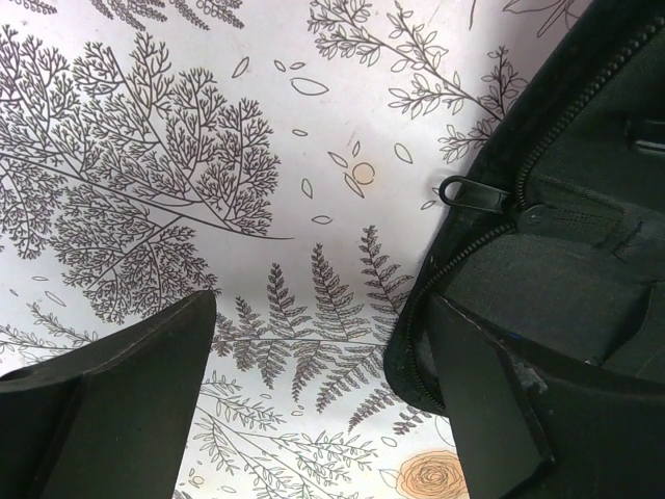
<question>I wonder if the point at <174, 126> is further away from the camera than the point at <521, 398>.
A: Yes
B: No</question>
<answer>A</answer>
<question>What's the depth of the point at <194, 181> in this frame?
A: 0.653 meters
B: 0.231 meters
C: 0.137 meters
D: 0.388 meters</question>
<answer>C</answer>
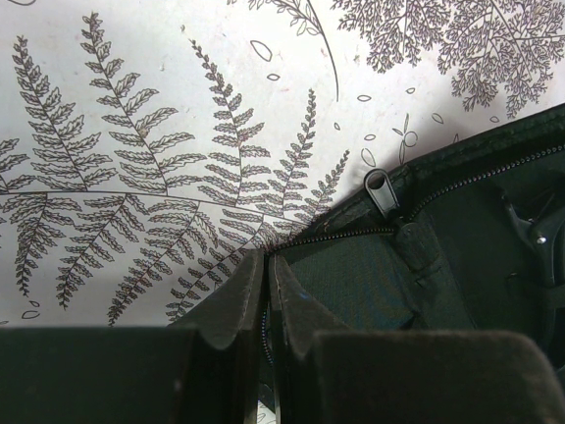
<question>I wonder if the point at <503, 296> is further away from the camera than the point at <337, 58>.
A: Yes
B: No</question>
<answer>A</answer>
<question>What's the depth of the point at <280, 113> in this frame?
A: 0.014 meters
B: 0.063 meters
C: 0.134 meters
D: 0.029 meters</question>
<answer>C</answer>
